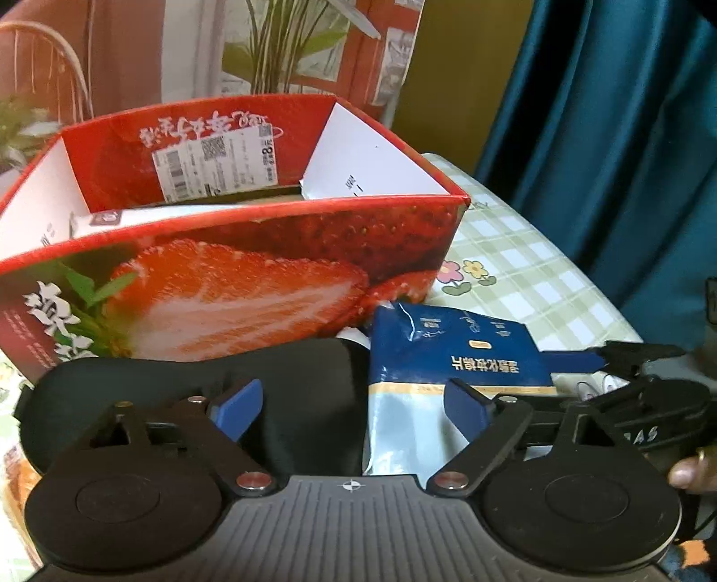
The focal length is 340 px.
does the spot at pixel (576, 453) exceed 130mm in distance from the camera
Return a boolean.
false
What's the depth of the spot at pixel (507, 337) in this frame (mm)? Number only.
232
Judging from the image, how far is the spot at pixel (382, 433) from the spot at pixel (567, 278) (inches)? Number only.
14.5
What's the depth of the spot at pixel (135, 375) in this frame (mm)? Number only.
155
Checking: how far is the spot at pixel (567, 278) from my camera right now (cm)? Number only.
37.9
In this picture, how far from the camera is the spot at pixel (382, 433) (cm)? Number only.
15.1
